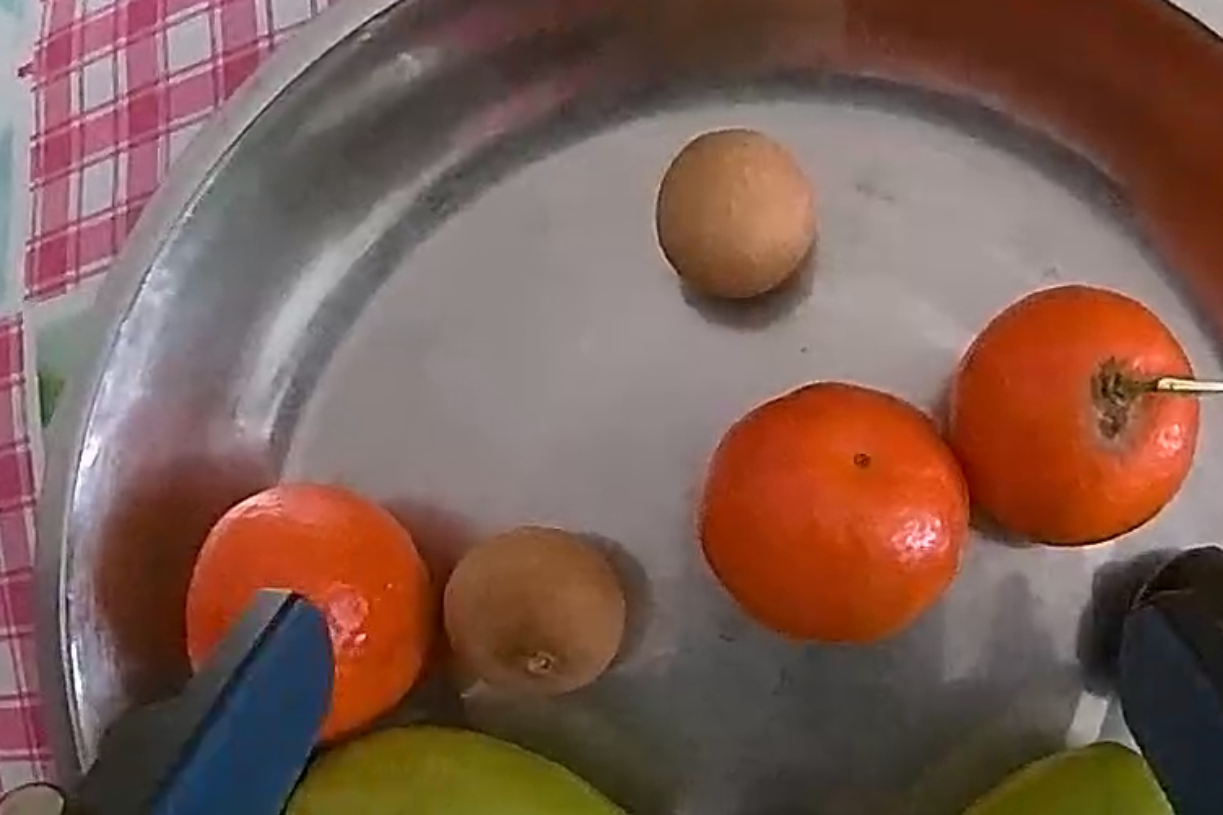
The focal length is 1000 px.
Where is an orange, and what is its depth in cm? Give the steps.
Position in the image: (836, 500)
Opposite edges: (704, 482), (961, 546)
Apparent size = √((961 - 704)² + (546 - 482)²) = 265 px
True size ≈ 3.6 cm
Depth = focal length × true size / apparent size = 1000 × 3.6 / 265 = 13.6 cm
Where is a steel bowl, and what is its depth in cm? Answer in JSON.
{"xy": [402, 280], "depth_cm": 17.2}
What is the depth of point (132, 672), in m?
0.141
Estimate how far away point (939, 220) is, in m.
0.167
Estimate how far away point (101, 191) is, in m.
0.188
